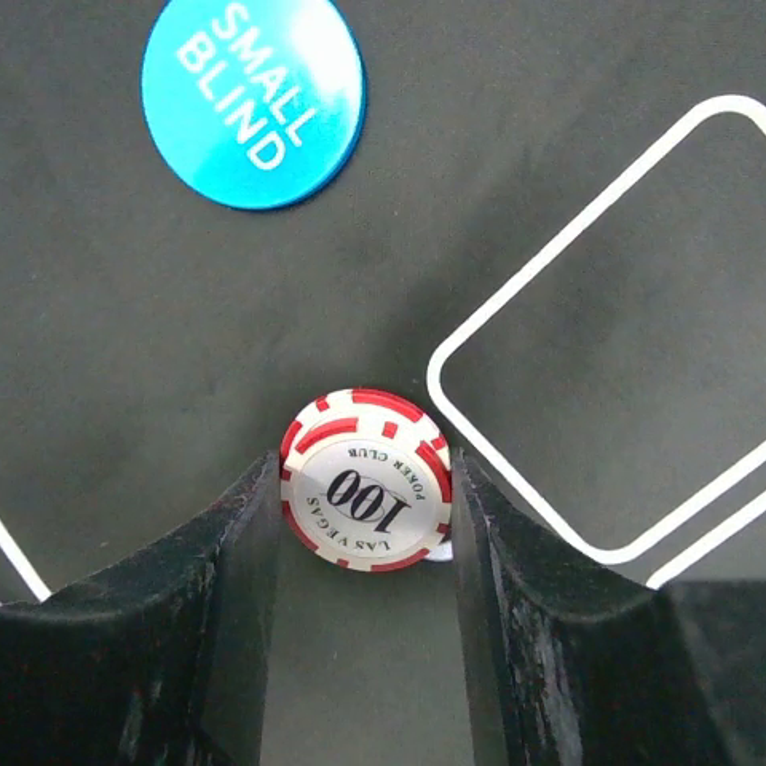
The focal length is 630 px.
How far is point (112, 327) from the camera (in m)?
0.159
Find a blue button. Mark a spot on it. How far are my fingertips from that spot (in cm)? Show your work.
Where the fingertips would meet: at (369, 469), depth: about 14.9 cm
Blue button: at (254, 83), depth: about 13.6 cm
Forward = object depth - fingertip depth = 13.6 - 14.9 = -1.3 cm
Right of the fingertips: about -2.5 cm
Down from the fingertips: about -8.6 cm
Total distance = sqrt(forward^2 + right^2 + down^2) = sqrt((-1.3)^2 + (-2.5)^2 + (-8.6)^2) = 9.0 cm
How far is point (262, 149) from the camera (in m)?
0.139
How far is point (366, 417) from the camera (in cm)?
14.0
